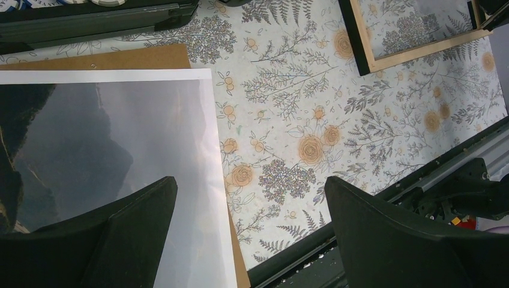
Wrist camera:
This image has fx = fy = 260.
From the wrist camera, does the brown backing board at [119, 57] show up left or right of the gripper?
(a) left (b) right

a

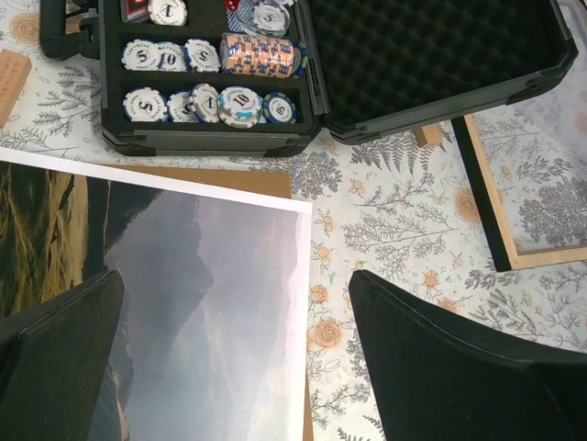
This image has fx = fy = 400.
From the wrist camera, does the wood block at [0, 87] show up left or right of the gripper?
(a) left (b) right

a

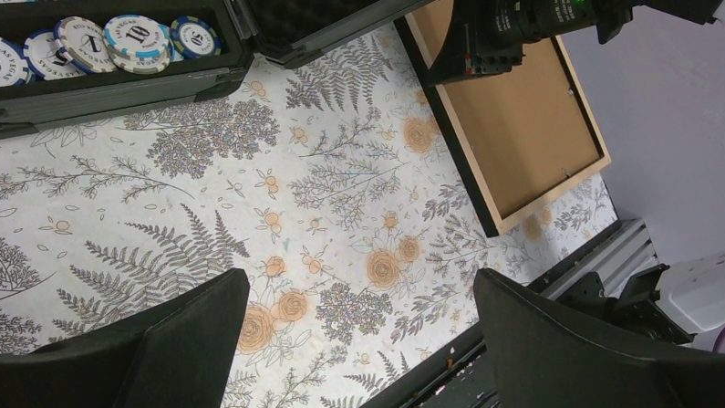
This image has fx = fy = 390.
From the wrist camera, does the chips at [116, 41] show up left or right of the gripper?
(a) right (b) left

b

